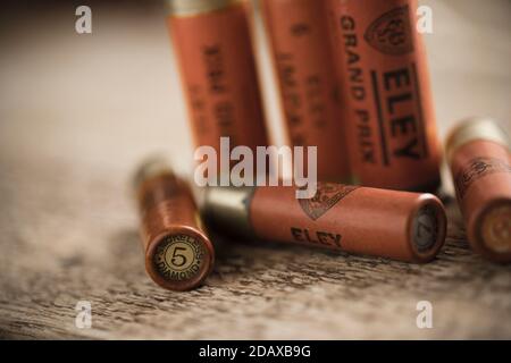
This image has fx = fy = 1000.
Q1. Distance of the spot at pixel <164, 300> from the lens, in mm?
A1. 248

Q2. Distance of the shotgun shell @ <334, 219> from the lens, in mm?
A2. 246

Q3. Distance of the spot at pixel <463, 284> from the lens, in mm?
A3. 229

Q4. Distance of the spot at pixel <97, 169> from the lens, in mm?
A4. 356

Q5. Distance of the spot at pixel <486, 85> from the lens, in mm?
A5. 363

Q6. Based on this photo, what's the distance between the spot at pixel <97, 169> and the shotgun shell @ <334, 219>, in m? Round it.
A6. 0.13

